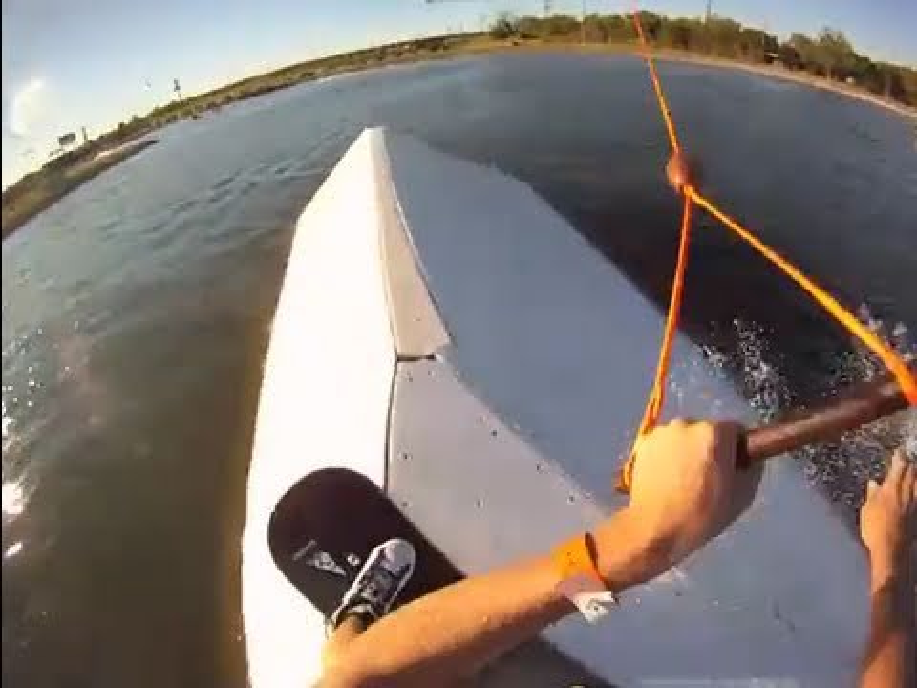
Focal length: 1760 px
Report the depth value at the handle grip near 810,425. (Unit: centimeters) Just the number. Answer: 218.5
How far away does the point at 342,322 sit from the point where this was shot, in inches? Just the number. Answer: 124.8
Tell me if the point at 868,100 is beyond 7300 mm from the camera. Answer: Nope
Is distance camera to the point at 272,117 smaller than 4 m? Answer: Yep
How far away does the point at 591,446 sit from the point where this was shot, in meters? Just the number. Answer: 2.900
